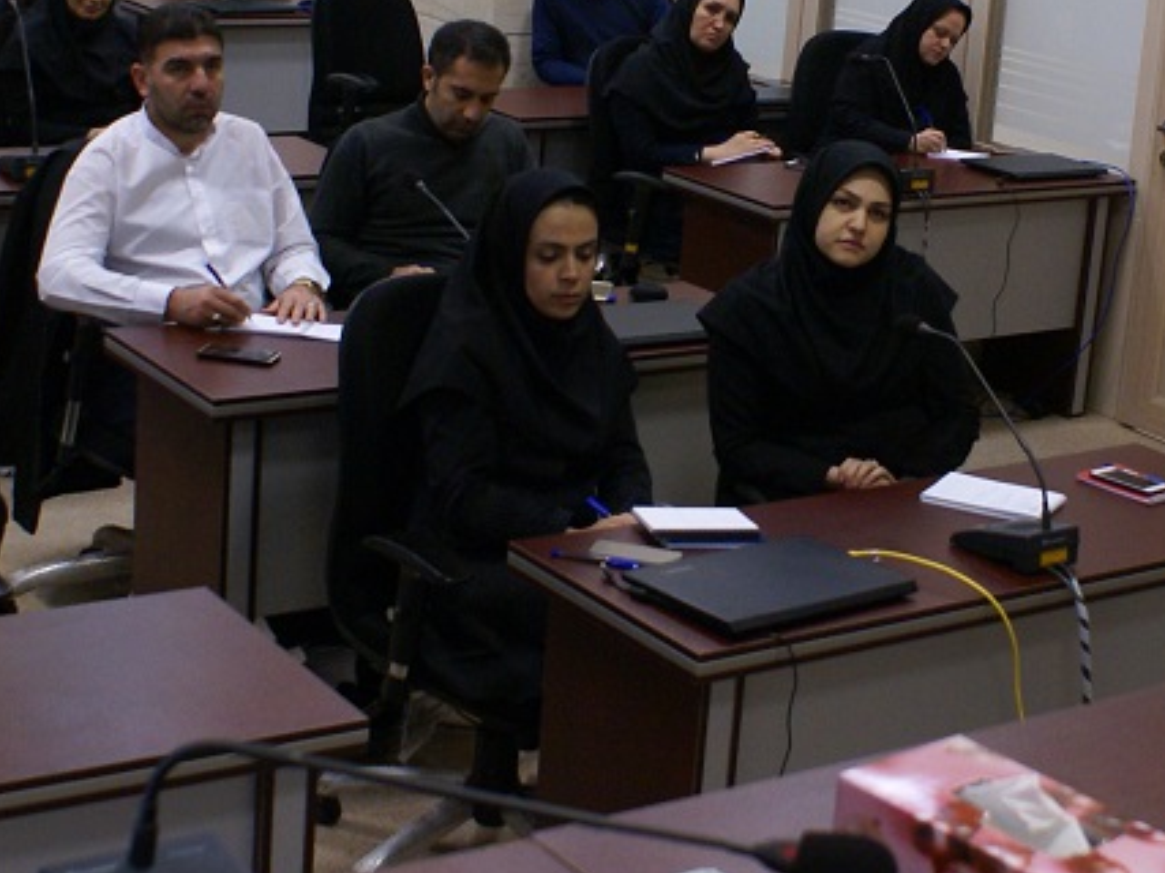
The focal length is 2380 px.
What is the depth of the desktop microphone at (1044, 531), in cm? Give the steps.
Edge pixels: (930, 323), (1071, 587)
Actual span parallel to the image plane: about 49.9 cm
Span in pixels = sqrt((1071 - 930)^2 + (587 - 323)^2) = 299 px
Distance from the camera = focal length * actual span / span in pixels = 2380 * 49.9 / 299 = 397.2 cm
